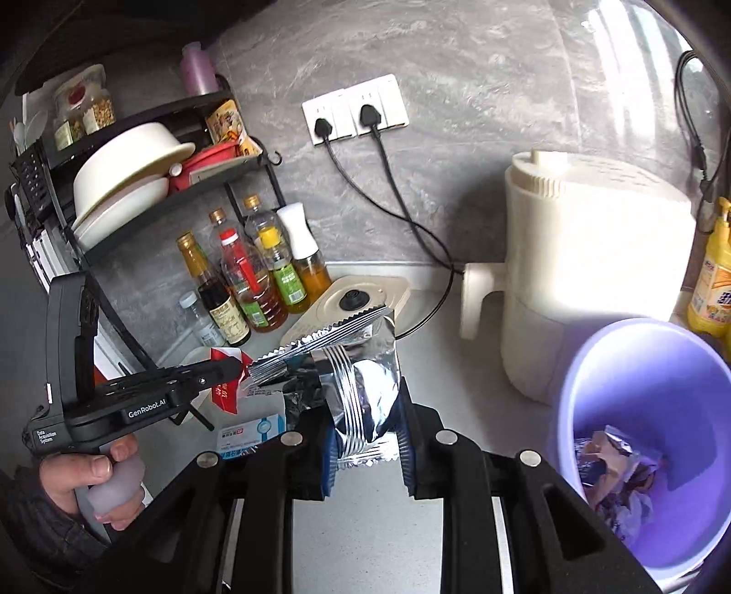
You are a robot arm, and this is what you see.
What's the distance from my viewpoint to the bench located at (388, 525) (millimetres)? 227 mm
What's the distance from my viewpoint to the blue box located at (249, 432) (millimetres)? 335 mm
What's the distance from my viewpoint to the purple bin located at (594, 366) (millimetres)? 148 mm
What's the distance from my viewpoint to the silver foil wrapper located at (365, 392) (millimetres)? 95 mm
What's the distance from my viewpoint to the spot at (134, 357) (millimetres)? 415 mm
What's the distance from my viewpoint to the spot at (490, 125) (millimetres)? 305 mm
